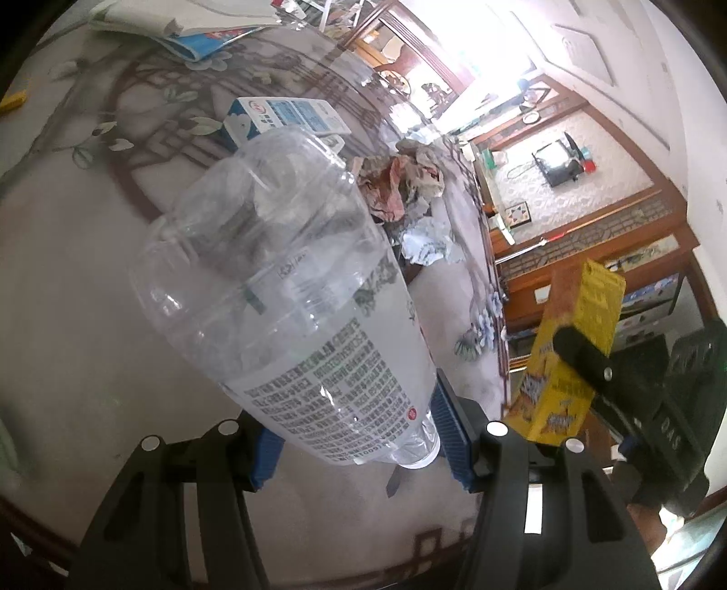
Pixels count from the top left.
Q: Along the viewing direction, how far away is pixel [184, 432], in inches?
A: 4.3 inches
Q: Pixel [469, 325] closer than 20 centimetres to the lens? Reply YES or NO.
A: NO
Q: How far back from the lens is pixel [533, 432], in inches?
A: 5.2 inches
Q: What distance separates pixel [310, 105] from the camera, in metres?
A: 0.204 metres
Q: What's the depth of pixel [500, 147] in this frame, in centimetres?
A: 320.7 centimetres
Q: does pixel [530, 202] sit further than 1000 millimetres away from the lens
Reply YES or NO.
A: YES
